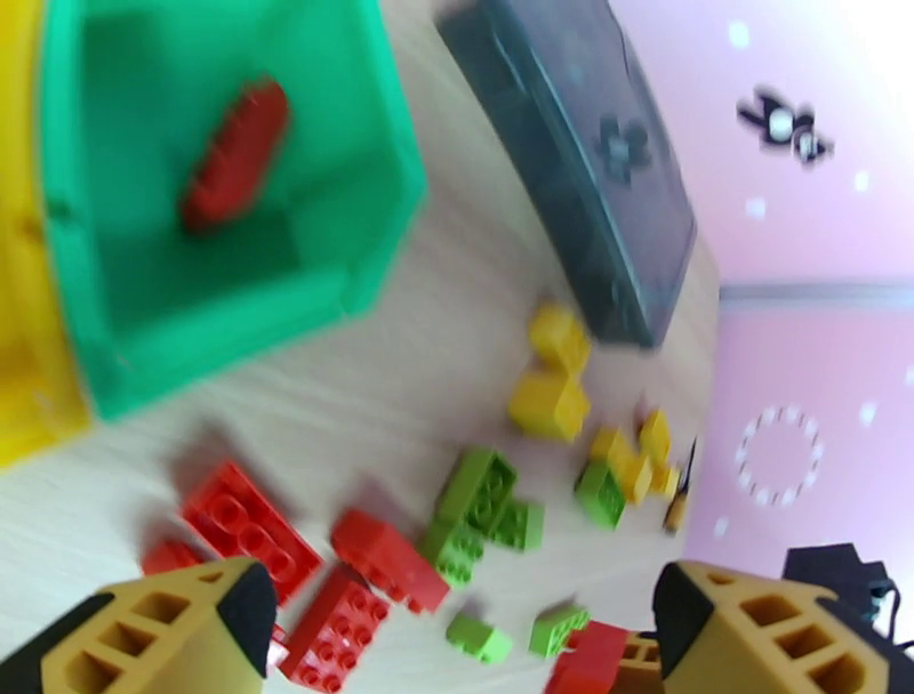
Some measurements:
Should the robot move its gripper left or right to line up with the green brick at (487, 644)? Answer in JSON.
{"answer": "right"}

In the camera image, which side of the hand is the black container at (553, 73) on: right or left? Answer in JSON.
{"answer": "right"}

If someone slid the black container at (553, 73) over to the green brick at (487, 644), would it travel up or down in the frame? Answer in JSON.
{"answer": "down"}

